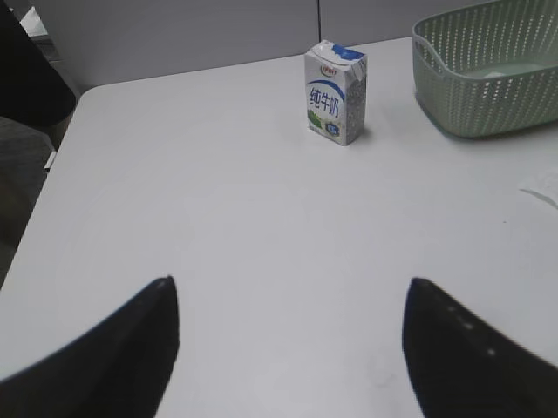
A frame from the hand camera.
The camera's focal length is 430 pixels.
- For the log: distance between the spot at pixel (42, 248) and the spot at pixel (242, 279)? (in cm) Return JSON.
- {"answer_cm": 24}
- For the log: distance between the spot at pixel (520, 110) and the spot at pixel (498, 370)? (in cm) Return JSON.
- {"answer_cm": 47}
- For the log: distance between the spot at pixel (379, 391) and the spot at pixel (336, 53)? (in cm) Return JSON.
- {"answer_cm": 34}
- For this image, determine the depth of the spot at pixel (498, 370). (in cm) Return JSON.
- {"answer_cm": 7}
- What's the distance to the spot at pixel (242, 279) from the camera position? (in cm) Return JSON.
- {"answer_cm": 42}
